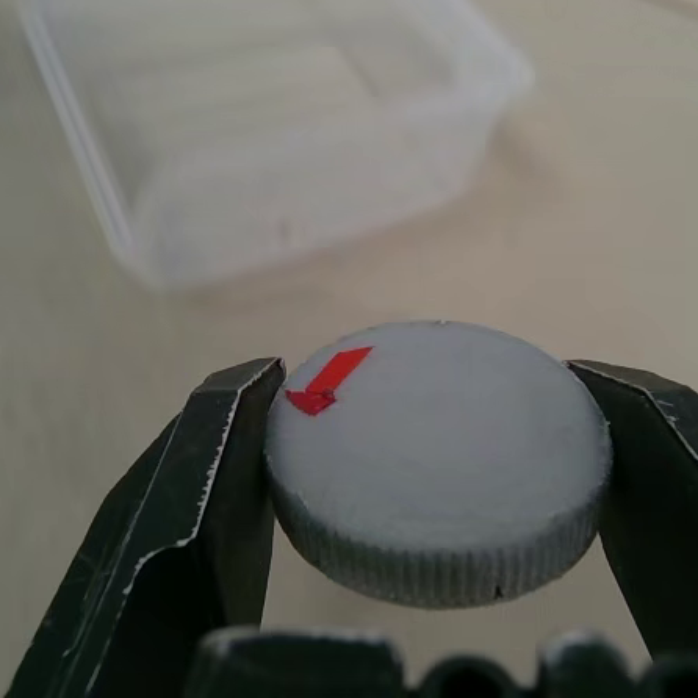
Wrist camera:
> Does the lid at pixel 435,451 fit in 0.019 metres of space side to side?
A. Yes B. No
B.
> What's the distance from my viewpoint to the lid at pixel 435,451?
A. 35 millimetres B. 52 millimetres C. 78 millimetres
C.
